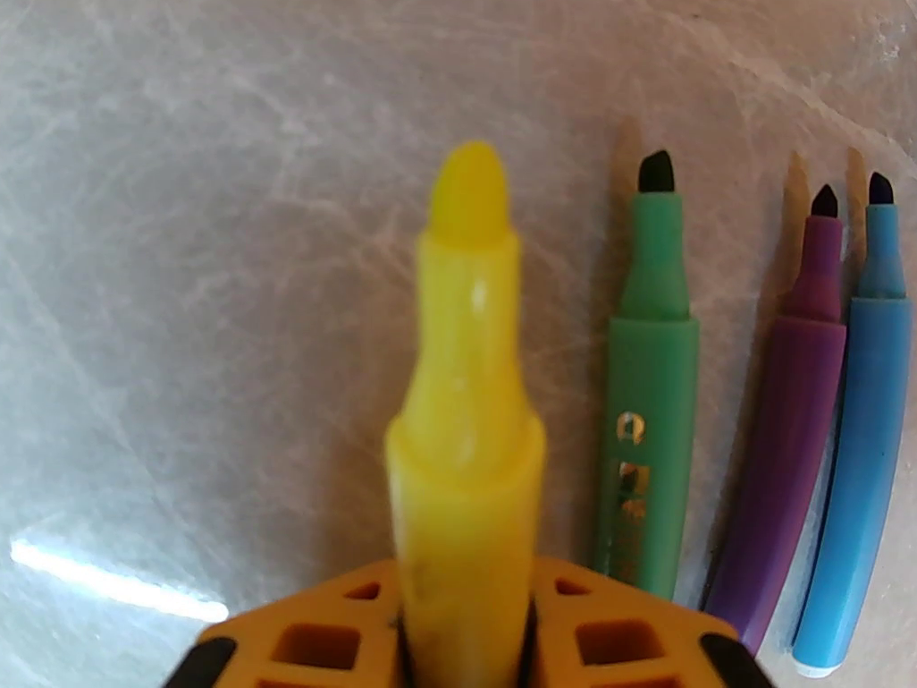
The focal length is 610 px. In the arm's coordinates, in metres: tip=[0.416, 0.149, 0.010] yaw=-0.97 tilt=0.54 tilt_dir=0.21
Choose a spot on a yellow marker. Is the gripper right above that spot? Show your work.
Yellow marker: at (467, 437)
Going straight down, the gripper lands at: (464, 562)
Error right in the image ≈ -0.006 m
Error up in the image ≈ 0.030 m
Image right, in the arm's axes = (cos(yaw), sin(yaw)) = (cos(-0.97), sin(-0.97)) = (0.565, -0.825)
Image up, in the arm's axes = (-sin(yaw), cos(yaw)) = (0.825, 0.565)
Move = error right × image right + error up × image up = -0.006 × (0.565, -0.825) + 0.030 × (0.825, 0.565) = (0.021, 0.022) m
Goal = tip + move = (0.416, 0.149) + (0.021, 0.022) = (0.437, 0.171) m
Distance to move = √(0.021² + 0.022²) = 0.030 m
Lined up (within 0.02 m)? 0.030 ≥ 0.02, so no
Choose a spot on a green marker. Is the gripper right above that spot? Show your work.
Green marker: at (654, 336)
Going straight down, the gripper lands at: (464, 562)
Error right in the image ≈ 0.028 m
Error up in the image ≈ 0.037 m
Image right, in the arm's axes = (cos(yaw), sin(yaw)) = (cos(-0.97), sin(-0.97)) = (0.565, -0.825)
Image up, in the arm's axes = (-sin(yaw), cos(yaw)) = (0.825, 0.565)
Move = error right × image right + error up × image up = 0.028 × (0.565, -0.825) + 0.037 × (0.825, 0.565) = (0.046, -0.002) m
Goal = tip + move = (0.416, 0.149) + (0.046, -0.002) = (0.462, 0.147) m
Distance to move = √(0.046² + (-0.002)²) = 0.046 m
Lined up (within 0.02 m)? 0.046 ≥ 0.02, so no
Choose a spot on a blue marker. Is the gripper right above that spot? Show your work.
Blue marker: at (864, 454)
Going straight down, the gripper lands at: (464, 562)
Error right in the image ≈ 0.082 m
Error up in the image ≈ 0.008 m
Image right, in the arm's axes = (cos(yaw), sin(yaw)) = (cos(-0.97), sin(-0.97)) = (0.565, -0.825)
Image up, in the arm's axes = (-sin(yaw), cos(yaw)) = (0.825, 0.565)
Move = error right × image right + error up × image up = 0.082 × (0.565, -0.825) + 0.008 × (0.825, 0.565) = (0.053, -0.063) m
Goal = tip + move = (0.416, 0.149) + (0.053, -0.063) = (0.469, 0.086) m
Distance to move = √(0.053² + (-0.063)²) = 0.082 m
Lined up (within 0.02 m)? 0.082 ≥ 0.02, so no
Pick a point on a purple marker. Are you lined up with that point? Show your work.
Purple marker: at (809, 336)
Going straight down, the gripper lands at: (464, 562)
Error right in the image ≈ 0.062 m
Error up in the image ≈ 0.034 m
Image right, in the arm's axes = (cos(yaw), sin(yaw)) = (cos(-0.97), sin(-0.97)) = (0.565, -0.825)
Image up, in the arm's axes = (-sin(yaw), cos(yaw)) = (0.825, 0.565)
Move = error right × image right + error up × image up = 0.062 × (0.565, -0.825) + 0.034 × (0.825, 0.565) = (0.063, -0.032) m
Goal = tip + move = (0.416, 0.149) + (0.063, -0.032) = (0.479, 0.117) m
Distance to move = √(0.063² + (-0.032)²) = 0.071 m
Lined up (within 0.02 m)? 0.071 ≥ 0.02, so no
